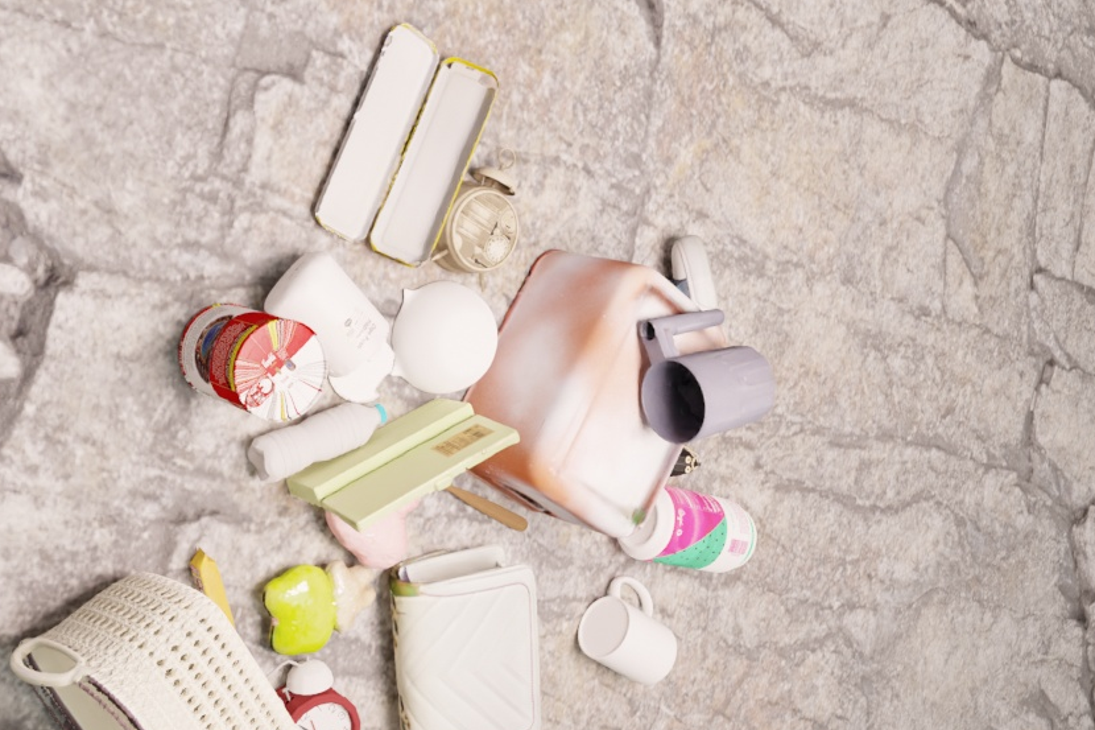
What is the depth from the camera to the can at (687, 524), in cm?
140.4
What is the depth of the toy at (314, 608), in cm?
115.7
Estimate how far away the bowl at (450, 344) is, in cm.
120.0
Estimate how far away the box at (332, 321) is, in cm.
111.4
